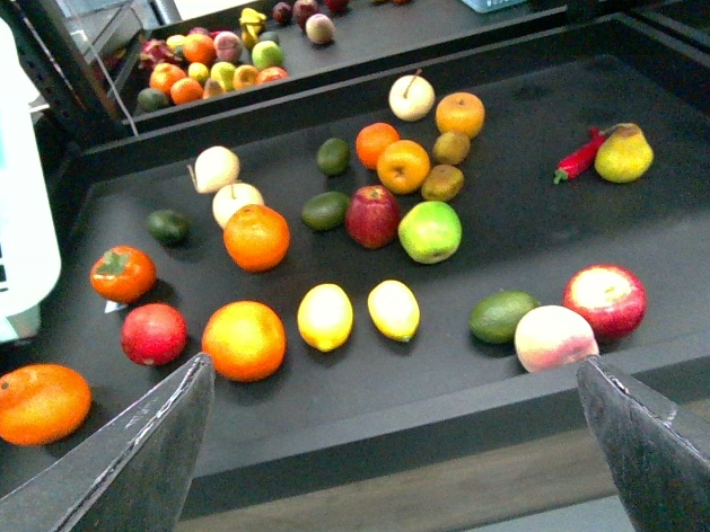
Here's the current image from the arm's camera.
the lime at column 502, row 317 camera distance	20 in
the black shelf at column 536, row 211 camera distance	26 in
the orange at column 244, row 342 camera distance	20 in
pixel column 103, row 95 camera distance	39 in
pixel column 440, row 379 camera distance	20 in
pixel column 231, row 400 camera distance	21 in
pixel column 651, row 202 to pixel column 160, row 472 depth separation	22 in
